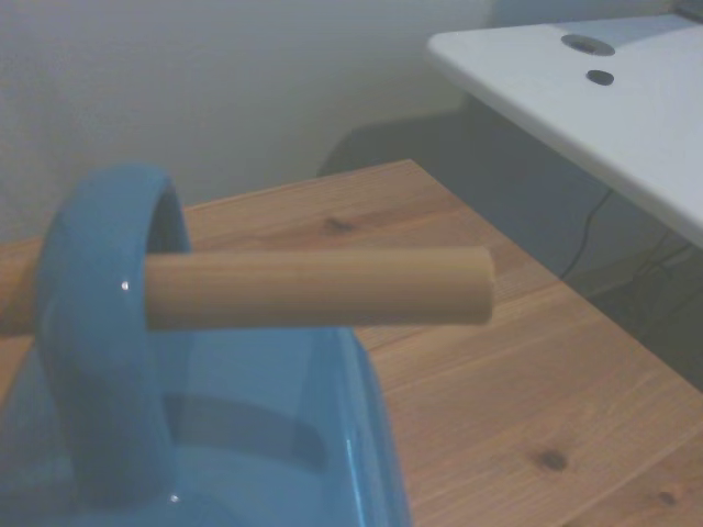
the point at [433, 29] or the point at [473, 194] nearer camera	the point at [433, 29]
the point at [232, 251] or the point at [258, 122] nearer camera	the point at [232, 251]
the point at [638, 156] or the point at [234, 49] nearer camera	the point at [638, 156]
Euclidean distance the point at [433, 29] to the point at [232, 251]	59.1 centimetres
depth at the point at [319, 180]	53.6 centimetres
range the point at [319, 180] to the point at [258, 122]	34.8 centimetres
